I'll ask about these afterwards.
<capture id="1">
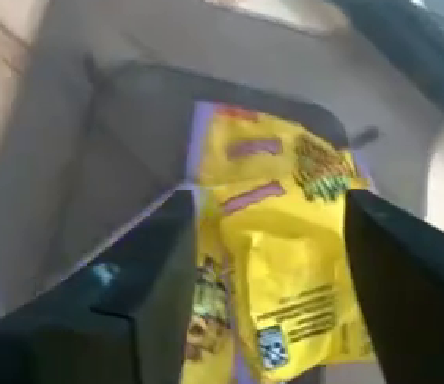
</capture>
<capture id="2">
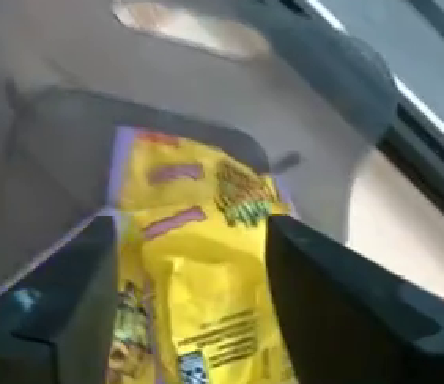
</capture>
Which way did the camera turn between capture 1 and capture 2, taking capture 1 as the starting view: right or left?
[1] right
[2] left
1
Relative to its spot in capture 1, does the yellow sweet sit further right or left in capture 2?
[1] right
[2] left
2
